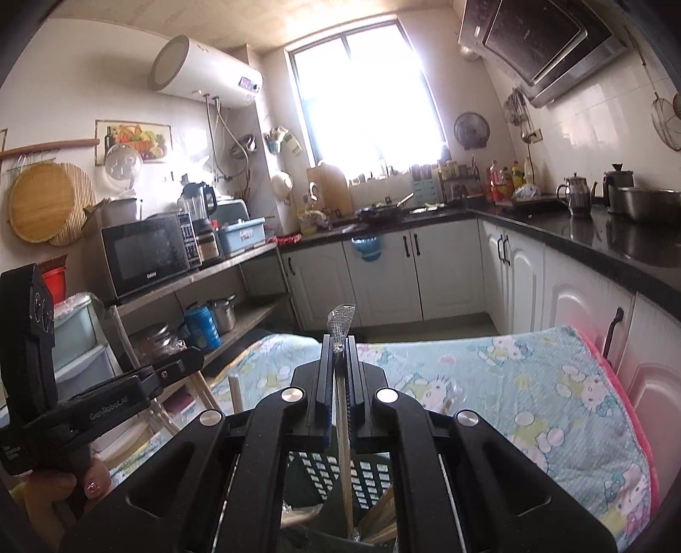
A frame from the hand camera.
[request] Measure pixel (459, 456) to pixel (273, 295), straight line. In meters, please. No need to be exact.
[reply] 1.8 meters
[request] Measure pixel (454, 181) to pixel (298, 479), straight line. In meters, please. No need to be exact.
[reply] 1.9 meters
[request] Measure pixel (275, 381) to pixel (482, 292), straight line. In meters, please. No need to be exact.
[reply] 1.4 meters
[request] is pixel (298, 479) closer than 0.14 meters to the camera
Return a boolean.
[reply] false
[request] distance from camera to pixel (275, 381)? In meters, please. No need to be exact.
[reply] 0.5 meters
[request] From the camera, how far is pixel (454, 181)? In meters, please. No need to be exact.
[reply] 1.7 meters
